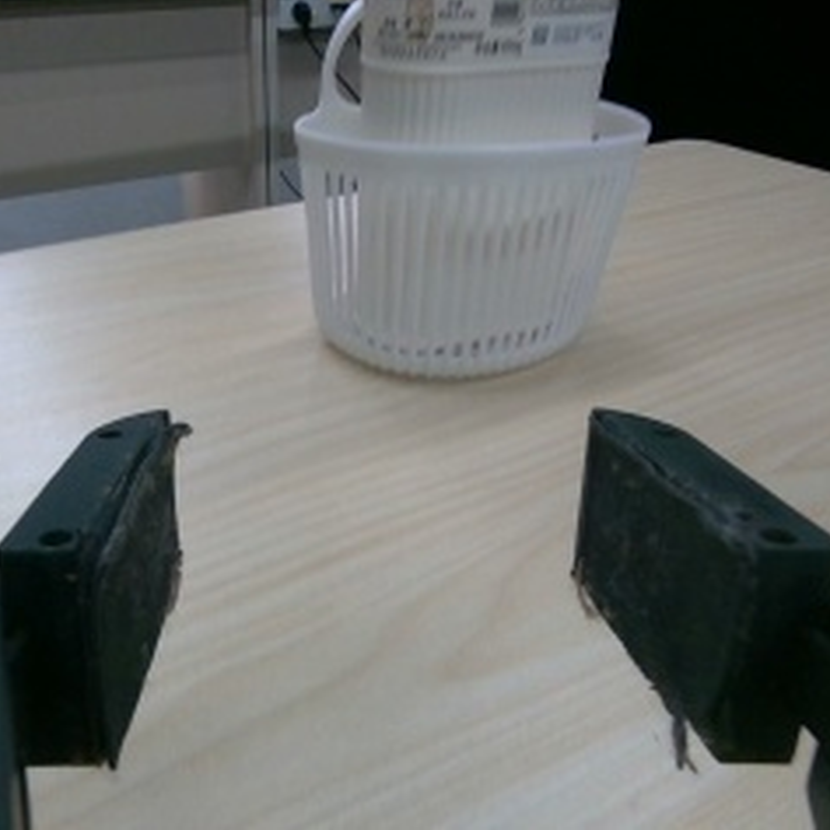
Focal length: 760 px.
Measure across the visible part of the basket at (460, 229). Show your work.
Physical size ≈ 12.4 cm
Opposite edges: (306, 200), (605, 258)
Size in the image = √((605 - 306)² + (258 - 200)²) = 305 px
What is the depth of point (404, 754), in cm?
18.0
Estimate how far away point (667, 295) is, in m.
0.402
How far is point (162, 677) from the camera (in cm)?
19.8
